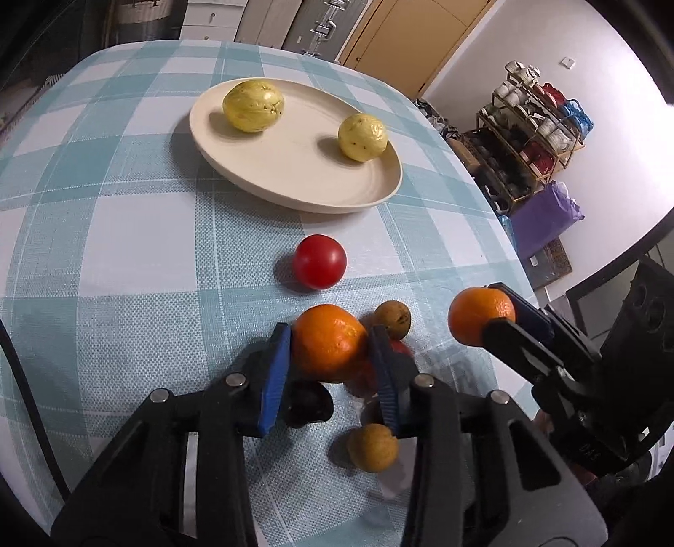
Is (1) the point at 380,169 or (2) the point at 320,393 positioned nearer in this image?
(2) the point at 320,393

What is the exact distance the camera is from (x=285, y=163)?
235mm

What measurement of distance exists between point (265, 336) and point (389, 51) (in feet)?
9.41

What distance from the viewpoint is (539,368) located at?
0.318 feet

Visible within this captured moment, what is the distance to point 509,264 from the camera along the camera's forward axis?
1.179ft

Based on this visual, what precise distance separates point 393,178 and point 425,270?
0.333ft

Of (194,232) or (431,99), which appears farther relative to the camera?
(431,99)

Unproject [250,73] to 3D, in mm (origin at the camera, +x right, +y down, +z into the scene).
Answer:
(-129, -309, 321)

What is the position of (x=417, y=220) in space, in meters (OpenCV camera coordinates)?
(0.101, -0.052, 0.287)

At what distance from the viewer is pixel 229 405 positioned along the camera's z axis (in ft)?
0.21

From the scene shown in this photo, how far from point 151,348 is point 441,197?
1.247 feet

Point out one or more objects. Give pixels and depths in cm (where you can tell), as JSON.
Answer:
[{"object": "red fruit", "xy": [400, 346]}, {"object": "orange", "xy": [329, 348], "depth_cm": 12.1}, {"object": "dark round fruit", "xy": [310, 406], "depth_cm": 12.3}, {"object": "tomato", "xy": [320, 262], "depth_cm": 16.5}, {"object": "checked tablecloth", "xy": [127, 261], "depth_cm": 13.4}, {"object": "plate", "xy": [295, 185], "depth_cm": 22.6}]

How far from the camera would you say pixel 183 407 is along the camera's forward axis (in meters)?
0.07

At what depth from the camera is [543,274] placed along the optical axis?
1428mm

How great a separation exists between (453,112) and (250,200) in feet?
9.40

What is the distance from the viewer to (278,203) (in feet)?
0.61

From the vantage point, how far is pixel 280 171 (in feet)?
0.75

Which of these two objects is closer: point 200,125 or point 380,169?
point 200,125
